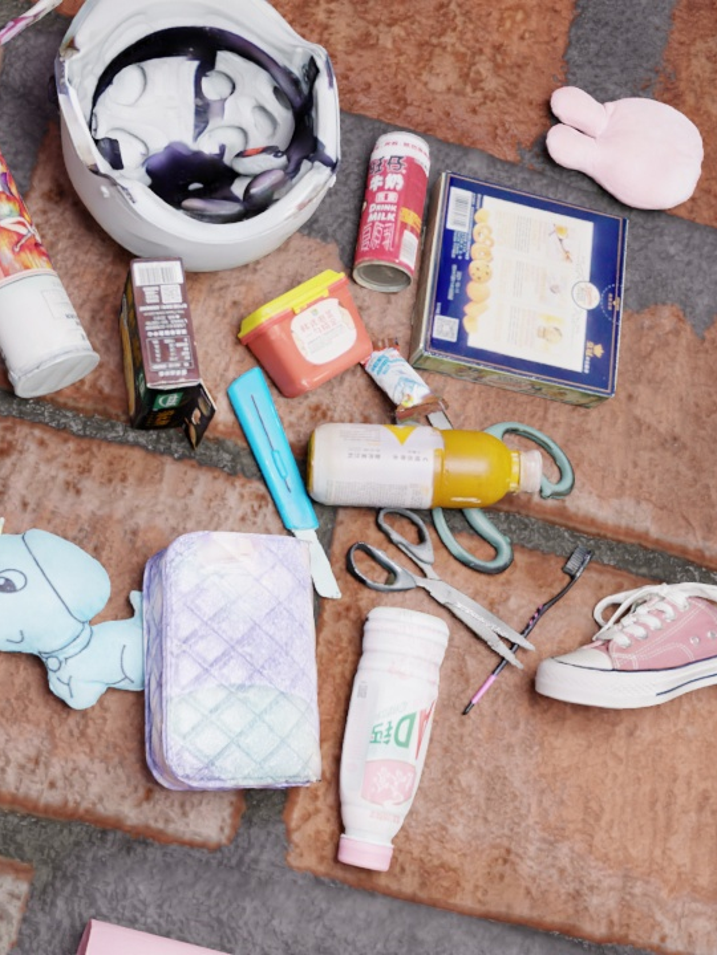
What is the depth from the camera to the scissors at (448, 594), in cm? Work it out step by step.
Edges: (348, 547), (533, 648)
Real size across the line of sight ≈ 17.5 cm
Size in the image = √((533 − 348)² + (648 − 547)²) = 211 px
Focal length ≈ 1220 px
Depth = focal length × real size ÷ size in the image = 1220 × 17.5 ÷ 211 = 101.2 cm
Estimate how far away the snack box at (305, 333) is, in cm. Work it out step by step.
Edges: (239, 341), (347, 281)
Real size across the line of sight ≈ 10.3 cm
Size in the image = √((347 − 239)² + (341 − 281)²) = 124 px
Depth = focal length × real size ÷ size in the image = 1220 × 10.3 ÷ 124 = 101.3 cm
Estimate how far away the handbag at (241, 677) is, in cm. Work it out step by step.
Edges: (230, 531), (230, 790)
Real size across the line of sight ≈ 19.8 cm
Size in the image = 790 − 531 = 259 px
Depth = focal length × real size ÷ size in the image = 1220 × 19.8 ÷ 259 = 93.3 cm
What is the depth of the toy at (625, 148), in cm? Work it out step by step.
Edges: (546, 136), (703, 160)
Real size across the line of sight ≈ 15.0 cm
Size in the image = √((703 − 546)² + (160 − 136)²) = 159 px
Depth = focal length × real size ÷ size in the image = 1220 × 15.0 ÷ 159 = 115.1 cm
